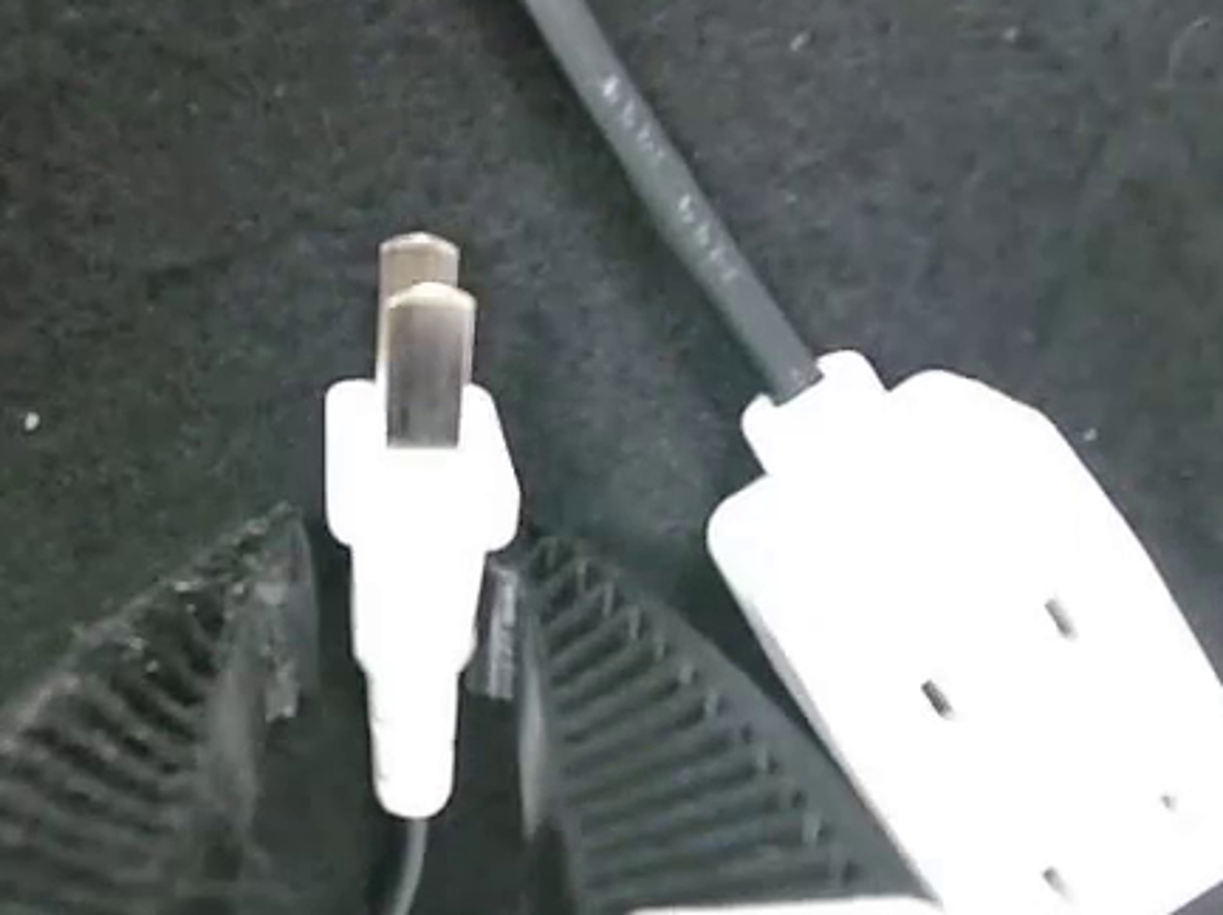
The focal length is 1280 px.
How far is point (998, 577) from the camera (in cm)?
10.4
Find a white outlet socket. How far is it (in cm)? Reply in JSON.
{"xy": [1001, 679], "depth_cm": 10.5}
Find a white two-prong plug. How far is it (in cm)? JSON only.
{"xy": [419, 464], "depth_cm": 10.3}
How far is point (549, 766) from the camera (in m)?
0.092
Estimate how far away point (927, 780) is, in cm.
10.7
